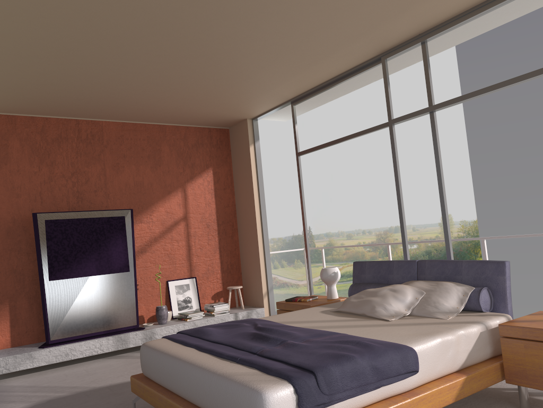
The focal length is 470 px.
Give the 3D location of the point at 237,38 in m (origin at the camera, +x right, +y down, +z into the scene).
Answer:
(-0.32, -1.54, 4.39)

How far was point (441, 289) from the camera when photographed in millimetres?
3747

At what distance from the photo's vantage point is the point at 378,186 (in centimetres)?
2372

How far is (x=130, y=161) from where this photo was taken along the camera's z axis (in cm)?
675

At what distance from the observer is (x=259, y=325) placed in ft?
12.0

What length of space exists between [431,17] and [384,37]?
0.50 meters

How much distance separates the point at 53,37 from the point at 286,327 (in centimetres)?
312

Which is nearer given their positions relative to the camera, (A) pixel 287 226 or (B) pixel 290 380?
(B) pixel 290 380

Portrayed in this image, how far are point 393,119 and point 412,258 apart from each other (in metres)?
19.5

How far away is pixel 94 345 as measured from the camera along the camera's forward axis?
565 cm

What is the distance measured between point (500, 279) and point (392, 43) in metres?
2.60

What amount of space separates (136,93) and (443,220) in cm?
376

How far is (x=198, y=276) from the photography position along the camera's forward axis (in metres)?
7.13

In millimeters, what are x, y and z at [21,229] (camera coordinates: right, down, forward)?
(-3123, 321, 5874)

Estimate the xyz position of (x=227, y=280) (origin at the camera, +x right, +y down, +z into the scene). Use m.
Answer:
(-0.69, 1.20, 7.40)

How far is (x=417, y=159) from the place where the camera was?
23635 millimetres

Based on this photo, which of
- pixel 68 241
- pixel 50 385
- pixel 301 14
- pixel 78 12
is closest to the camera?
pixel 78 12

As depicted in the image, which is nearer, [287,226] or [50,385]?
[50,385]

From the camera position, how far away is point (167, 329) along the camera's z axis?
6168 mm

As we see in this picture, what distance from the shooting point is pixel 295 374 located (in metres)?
2.38

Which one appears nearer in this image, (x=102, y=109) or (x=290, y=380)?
(x=290, y=380)

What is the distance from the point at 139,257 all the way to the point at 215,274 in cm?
123

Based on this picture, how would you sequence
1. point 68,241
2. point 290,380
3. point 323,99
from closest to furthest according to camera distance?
1. point 290,380
2. point 68,241
3. point 323,99
